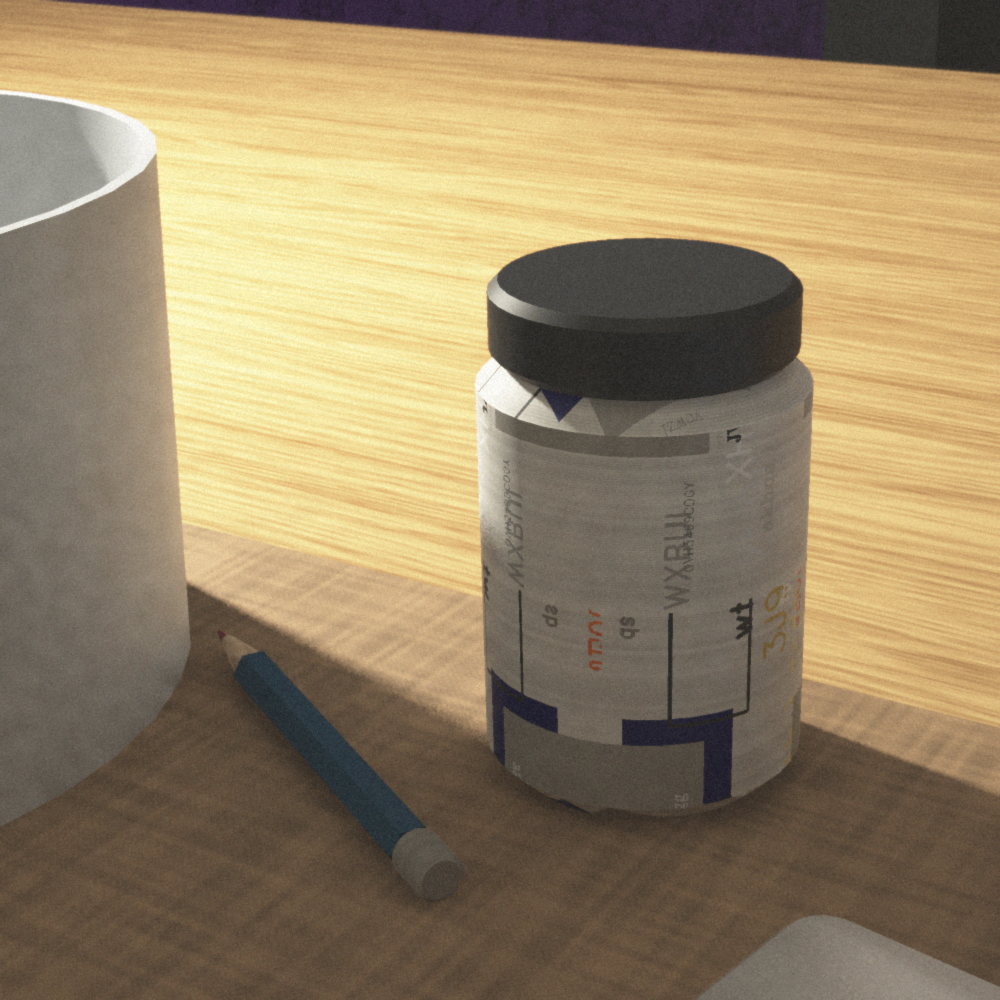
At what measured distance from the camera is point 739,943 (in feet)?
1.077

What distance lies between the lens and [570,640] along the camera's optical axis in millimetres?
348

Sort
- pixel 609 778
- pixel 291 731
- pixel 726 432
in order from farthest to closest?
pixel 291 731 → pixel 609 778 → pixel 726 432

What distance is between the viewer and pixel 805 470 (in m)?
0.352

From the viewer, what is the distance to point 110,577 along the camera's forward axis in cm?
38.1

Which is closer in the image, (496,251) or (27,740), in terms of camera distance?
(27,740)

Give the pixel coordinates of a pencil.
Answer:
(347, 775)

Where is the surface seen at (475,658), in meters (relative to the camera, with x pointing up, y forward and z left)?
(-0.036, 0.430, 0.006)

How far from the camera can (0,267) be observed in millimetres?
336

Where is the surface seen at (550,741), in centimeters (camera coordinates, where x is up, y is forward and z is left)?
(-4.6, 35.9, -1.0)

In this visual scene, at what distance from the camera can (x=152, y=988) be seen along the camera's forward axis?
0.321m

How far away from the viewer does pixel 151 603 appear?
40.1 centimetres

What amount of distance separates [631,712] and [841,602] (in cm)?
12.0

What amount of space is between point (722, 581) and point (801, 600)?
1.11 inches

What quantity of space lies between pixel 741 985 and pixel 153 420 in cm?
17.3

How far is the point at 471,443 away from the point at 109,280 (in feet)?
0.675

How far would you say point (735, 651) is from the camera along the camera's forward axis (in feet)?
1.145

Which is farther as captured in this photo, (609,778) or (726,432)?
(609,778)
